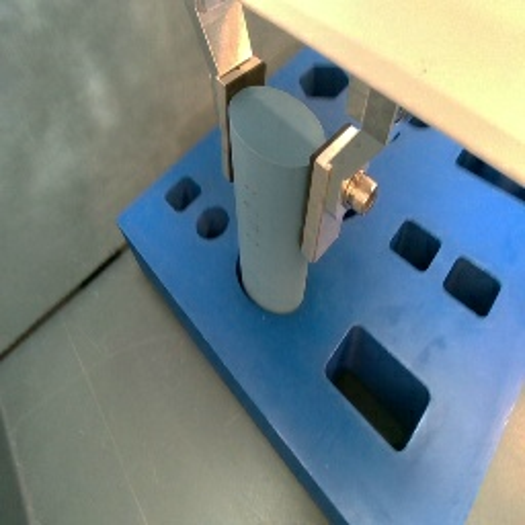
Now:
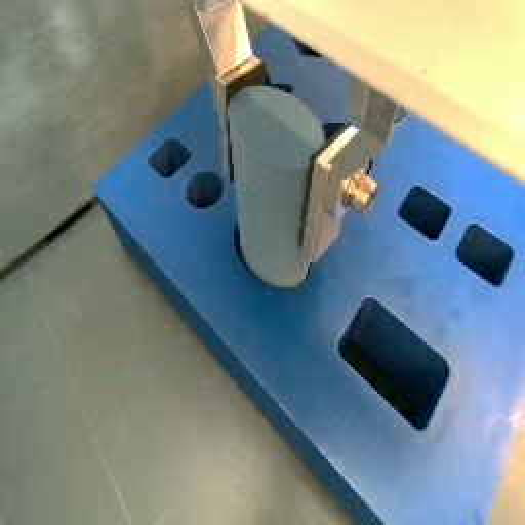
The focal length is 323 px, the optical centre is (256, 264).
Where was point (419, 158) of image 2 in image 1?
[410, 196]
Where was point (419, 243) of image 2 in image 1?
[408, 274]
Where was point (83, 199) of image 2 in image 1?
[113, 247]
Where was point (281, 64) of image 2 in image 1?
hidden
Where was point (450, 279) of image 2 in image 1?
[438, 308]
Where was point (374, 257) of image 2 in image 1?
[367, 290]
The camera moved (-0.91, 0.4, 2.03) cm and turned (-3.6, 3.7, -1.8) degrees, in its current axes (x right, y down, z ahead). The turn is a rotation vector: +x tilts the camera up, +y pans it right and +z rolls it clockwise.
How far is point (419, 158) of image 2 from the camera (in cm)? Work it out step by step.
In image 1: (410, 196)
Lens distortion: small, but non-square pixels can throw off triangulation
Estimated depth ≈ 18.4 cm
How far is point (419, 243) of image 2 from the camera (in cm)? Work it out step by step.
In image 1: (408, 274)
Lens distortion: small
Without the rotation = (408, 274) rotated by (3.6, -3.7, 1.8) degrees = (383, 258)
Disparity in x = 383 − 419 = -36 px
Pixels from centre = 383 − 256 = 127 px
Depth = (focal length × move right − pixels from centre × move ahead) ÷ disparity = (323 × (-0.91) − 127 × 2.03) ÷ (-36) = (-293.93 − 257.81) ÷ (-36) = -551.74 ÷ (-36) = 15.3 cm
